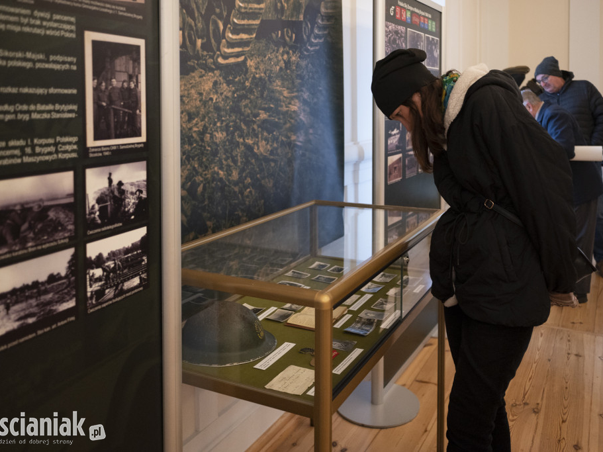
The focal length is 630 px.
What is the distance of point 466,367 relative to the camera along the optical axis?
6.35 ft

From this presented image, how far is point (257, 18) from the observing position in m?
2.33

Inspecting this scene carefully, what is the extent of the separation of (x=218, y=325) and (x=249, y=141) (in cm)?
91

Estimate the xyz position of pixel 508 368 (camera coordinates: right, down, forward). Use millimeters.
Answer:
(627, 433, 1907)

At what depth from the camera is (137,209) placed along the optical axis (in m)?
1.41

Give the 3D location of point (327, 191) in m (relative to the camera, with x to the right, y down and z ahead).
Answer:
(0.13, -0.16, 2.99)

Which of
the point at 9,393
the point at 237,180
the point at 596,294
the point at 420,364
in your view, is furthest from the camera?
the point at 596,294

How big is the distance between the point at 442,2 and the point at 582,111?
6.25 feet

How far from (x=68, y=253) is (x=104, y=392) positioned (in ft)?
1.12

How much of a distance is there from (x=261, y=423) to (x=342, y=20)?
191 cm

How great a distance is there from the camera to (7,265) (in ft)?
3.84

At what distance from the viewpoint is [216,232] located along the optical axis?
2.23 meters

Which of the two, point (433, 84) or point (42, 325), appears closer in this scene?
point (42, 325)

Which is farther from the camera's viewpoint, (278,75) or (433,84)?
(278,75)

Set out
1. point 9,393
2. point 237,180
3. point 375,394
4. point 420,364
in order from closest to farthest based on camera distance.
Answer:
point 9,393 → point 237,180 → point 375,394 → point 420,364

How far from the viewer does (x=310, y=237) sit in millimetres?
2379

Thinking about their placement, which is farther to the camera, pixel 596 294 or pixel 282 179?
pixel 596 294

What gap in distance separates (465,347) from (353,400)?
53.6 inches

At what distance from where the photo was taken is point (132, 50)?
1337 mm

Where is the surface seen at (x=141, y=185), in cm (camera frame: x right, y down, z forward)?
(-36, -9, 140)

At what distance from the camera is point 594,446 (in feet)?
9.00

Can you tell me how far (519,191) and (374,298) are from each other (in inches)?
21.1

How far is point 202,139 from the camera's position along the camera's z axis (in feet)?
6.97
